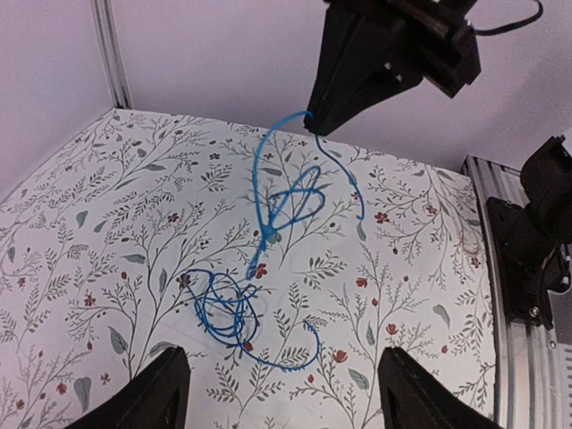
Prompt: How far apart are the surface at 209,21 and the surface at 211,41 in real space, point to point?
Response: Somewhere around 3.7 cm.

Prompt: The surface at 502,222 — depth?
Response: That's 34.2 cm.

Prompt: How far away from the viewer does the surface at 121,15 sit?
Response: The camera is 46.9 cm from the surface at 121,15.

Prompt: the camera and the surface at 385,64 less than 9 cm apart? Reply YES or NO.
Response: NO

